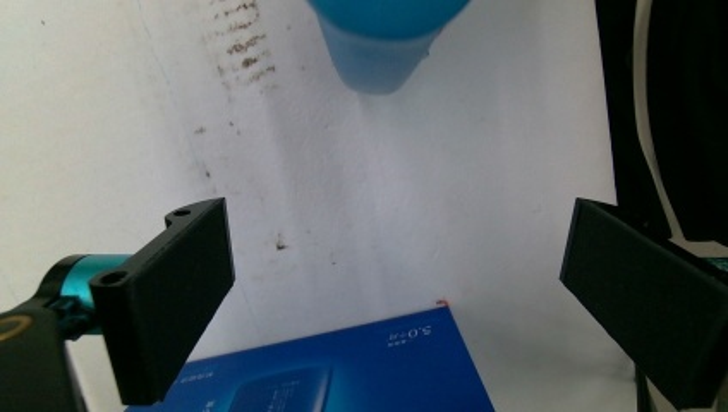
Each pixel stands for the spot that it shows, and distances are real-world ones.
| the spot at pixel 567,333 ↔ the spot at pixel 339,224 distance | 21 centimeters |
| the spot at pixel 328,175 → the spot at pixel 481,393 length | 17 centimeters |
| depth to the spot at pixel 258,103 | 26 centimeters |
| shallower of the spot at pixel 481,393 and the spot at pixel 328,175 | The spot at pixel 481,393 |
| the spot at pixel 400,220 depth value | 28 centimeters |
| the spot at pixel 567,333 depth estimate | 30 centimeters |
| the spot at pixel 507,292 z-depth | 30 centimeters |
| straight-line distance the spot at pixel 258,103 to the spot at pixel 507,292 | 24 centimeters |
